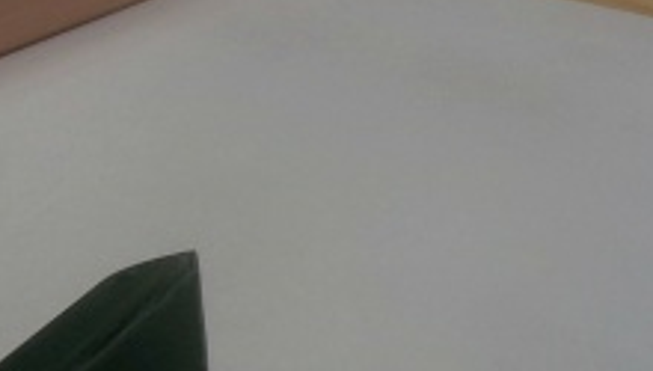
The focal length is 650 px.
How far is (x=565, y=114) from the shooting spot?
320 millimetres

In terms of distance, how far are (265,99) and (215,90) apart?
0.033m

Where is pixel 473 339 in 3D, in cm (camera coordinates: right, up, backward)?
(5.0, -5.2, -21.0)

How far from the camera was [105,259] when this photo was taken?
27.0 cm

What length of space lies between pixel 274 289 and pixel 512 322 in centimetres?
8.8

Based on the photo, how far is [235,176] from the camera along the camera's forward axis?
0.308 metres

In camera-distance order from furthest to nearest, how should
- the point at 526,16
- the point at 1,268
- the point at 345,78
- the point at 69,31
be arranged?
the point at 69,31 → the point at 526,16 → the point at 345,78 → the point at 1,268

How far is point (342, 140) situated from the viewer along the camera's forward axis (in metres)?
0.322

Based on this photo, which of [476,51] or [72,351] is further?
[476,51]

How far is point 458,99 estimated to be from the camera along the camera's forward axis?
344mm

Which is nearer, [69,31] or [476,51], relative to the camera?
[476,51]

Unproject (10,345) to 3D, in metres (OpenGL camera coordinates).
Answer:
(-0.108, -0.056, -0.235)

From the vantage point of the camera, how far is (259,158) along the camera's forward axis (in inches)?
12.46

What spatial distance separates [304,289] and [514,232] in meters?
0.086

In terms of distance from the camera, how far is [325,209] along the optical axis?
279 mm

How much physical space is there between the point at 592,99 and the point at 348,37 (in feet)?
0.531

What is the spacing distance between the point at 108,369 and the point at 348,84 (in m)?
0.313

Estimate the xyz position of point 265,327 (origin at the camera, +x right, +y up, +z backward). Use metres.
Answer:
(-0.021, -0.050, -0.228)

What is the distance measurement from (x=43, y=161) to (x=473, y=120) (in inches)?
8.33

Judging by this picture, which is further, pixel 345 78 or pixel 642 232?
pixel 345 78

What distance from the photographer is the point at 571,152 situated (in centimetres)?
29.2

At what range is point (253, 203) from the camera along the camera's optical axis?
28.9cm

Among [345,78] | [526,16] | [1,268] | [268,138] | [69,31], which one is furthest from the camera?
[69,31]
